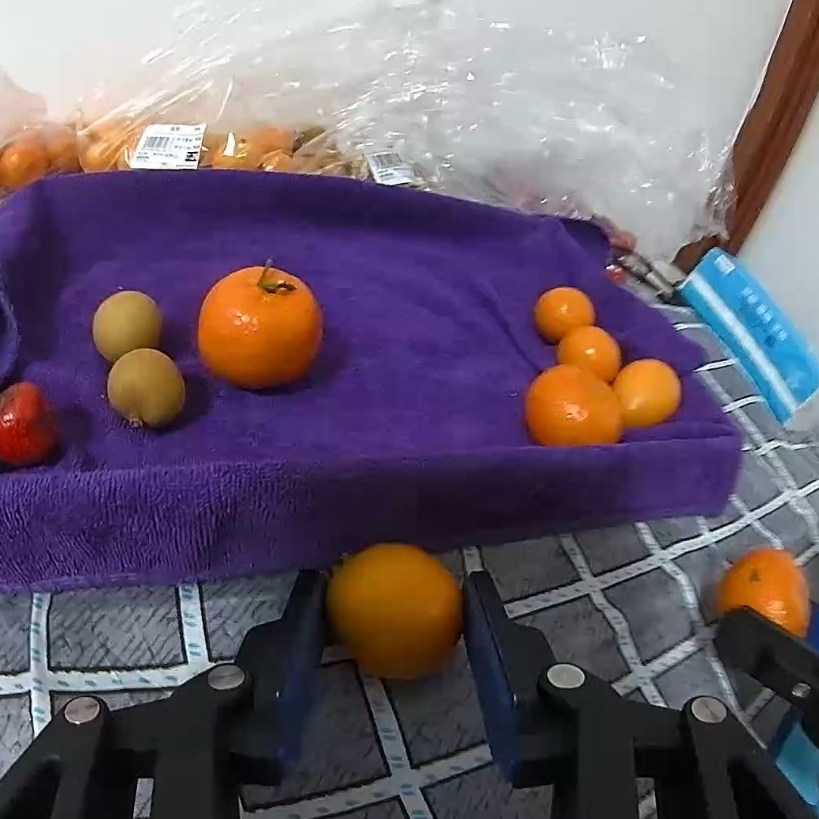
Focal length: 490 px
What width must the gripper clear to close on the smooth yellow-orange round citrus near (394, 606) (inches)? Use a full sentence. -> To fit around the smooth yellow-orange round citrus near (394, 606), the fingers should spread 1.2 in.
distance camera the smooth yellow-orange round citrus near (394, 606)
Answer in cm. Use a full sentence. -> The distance from the camera to the smooth yellow-orange round citrus near (394, 606) is 10.3 cm.
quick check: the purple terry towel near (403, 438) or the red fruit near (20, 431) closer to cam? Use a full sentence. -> Looking at the purple terry towel near (403, 438) and the red fruit near (20, 431), the camera sits closer to the red fruit.
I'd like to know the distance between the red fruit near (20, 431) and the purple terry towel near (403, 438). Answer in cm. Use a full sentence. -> A string stretched from the red fruit near (20, 431) to the purple terry towel near (403, 438) would measure 12.4 cm.
